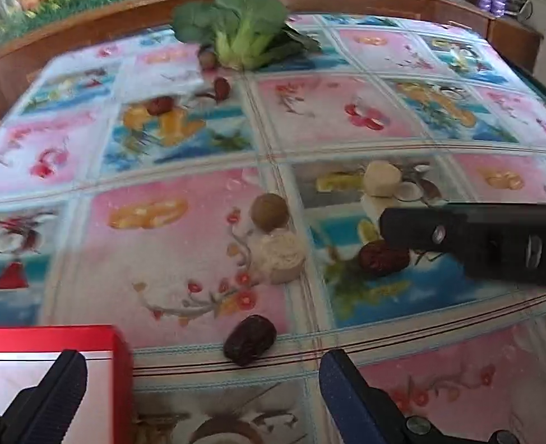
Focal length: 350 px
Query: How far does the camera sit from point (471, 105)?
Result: 33.8cm from the camera.
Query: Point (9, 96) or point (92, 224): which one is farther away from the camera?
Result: Point (9, 96), by depth.
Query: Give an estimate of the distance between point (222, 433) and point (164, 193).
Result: Straight line: 16.0cm.
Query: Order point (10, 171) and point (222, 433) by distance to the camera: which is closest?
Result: Point (222, 433) is in front.
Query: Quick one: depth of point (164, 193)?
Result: About 22.9cm from the camera.
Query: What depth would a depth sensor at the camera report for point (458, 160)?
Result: Looks like 26.1cm.
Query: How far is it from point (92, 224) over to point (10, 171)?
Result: They're about 13.7cm apart.
